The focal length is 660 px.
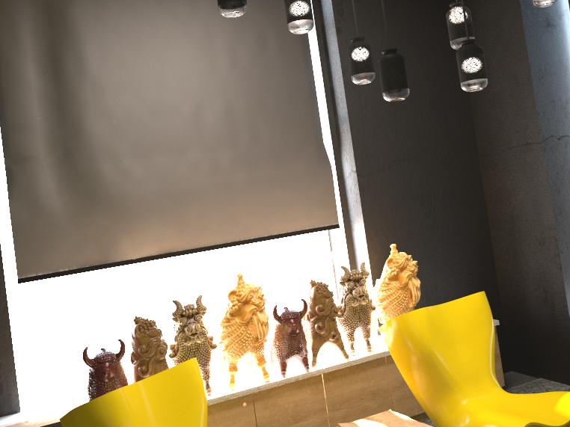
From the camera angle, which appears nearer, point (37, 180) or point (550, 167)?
point (37, 180)

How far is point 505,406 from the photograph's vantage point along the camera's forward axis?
345 centimetres

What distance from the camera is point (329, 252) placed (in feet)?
16.9

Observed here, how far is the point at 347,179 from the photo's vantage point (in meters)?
4.84

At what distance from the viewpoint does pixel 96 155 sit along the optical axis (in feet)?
13.8

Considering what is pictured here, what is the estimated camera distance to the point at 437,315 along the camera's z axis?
145 inches

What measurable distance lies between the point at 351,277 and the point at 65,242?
1780 mm

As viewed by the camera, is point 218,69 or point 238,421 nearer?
point 238,421

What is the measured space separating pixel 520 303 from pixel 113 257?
9.70 ft

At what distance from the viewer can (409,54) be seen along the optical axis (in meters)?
4.90

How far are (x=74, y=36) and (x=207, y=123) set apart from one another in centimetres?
101

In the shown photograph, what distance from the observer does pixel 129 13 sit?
4.32 meters

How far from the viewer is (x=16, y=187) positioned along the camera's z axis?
13.3ft

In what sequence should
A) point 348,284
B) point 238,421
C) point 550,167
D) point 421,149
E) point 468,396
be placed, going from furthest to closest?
point 421,149 → point 550,167 → point 348,284 → point 238,421 → point 468,396

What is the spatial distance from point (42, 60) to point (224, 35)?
1209mm

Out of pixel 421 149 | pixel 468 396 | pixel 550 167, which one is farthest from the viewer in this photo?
pixel 421 149

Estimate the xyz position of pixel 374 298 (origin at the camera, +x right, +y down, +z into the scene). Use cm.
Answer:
(59, 56, 437)

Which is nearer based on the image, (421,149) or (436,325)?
(436,325)

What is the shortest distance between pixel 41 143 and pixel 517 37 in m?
3.27

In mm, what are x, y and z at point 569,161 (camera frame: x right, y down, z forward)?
(2012, -368, 4588)

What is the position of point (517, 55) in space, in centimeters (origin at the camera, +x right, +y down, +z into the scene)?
(165, -112, 457)

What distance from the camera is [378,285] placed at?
432cm

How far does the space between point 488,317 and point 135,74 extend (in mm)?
2669
